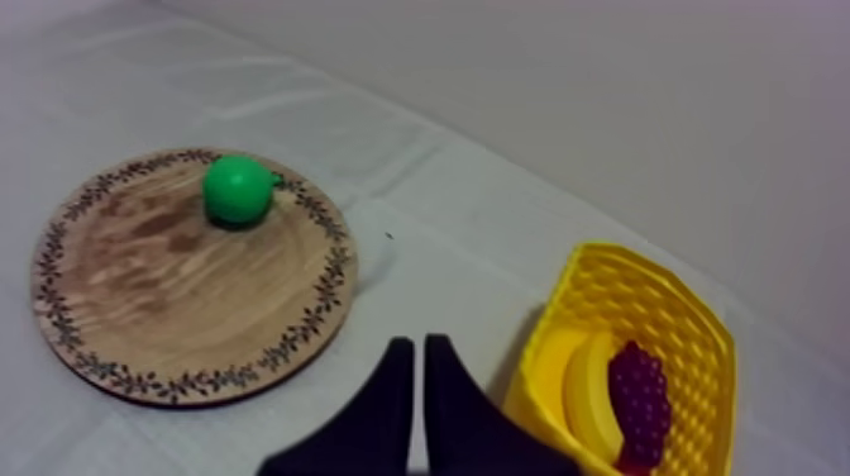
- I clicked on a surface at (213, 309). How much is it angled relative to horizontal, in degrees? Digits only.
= 2
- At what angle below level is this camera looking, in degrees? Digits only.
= 41
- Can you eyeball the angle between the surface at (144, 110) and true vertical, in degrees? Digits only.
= 90
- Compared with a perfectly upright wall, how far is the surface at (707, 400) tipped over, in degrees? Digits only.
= 14
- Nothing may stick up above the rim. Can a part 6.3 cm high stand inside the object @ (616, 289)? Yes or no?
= yes
